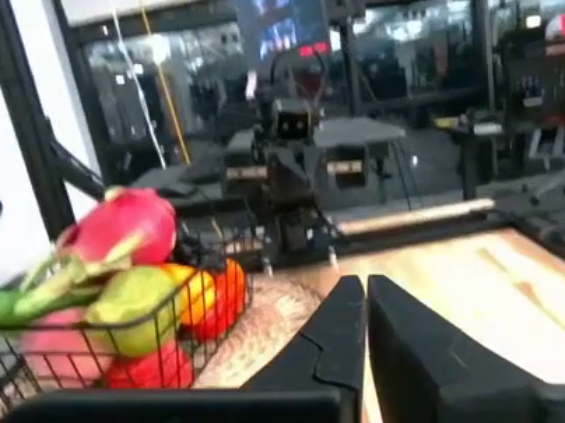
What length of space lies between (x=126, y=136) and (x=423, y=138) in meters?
2.43

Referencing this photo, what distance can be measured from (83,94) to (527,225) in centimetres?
369.1

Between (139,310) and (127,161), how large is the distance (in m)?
3.70

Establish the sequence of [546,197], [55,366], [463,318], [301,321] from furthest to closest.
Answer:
[546,197] → [301,321] → [463,318] → [55,366]

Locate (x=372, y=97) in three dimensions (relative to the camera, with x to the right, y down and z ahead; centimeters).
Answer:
(74.1, -93.4, 363.6)

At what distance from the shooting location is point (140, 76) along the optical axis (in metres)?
3.70

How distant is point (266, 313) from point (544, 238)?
41.1cm

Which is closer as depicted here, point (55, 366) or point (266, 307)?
point (55, 366)

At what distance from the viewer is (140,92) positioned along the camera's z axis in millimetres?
3722

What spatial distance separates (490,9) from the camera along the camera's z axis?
3.40 metres

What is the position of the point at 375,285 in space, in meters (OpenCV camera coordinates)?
(0.020, 0.016, 0.097)

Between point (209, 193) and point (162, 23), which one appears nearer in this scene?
point (209, 193)

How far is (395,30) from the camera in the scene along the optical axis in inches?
138.20

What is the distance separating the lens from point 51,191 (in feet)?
2.33

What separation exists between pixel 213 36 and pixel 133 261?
11.448ft

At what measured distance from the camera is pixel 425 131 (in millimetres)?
3637

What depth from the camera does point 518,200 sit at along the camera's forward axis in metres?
3.27

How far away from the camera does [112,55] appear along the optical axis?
3662 millimetres

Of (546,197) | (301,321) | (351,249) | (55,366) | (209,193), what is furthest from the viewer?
(546,197)

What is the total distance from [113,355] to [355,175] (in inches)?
14.26

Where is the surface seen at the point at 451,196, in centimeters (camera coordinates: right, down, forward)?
(142.9, -13.1, 370.8)

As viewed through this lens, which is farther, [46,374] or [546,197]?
[546,197]

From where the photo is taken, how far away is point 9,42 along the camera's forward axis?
66.4cm
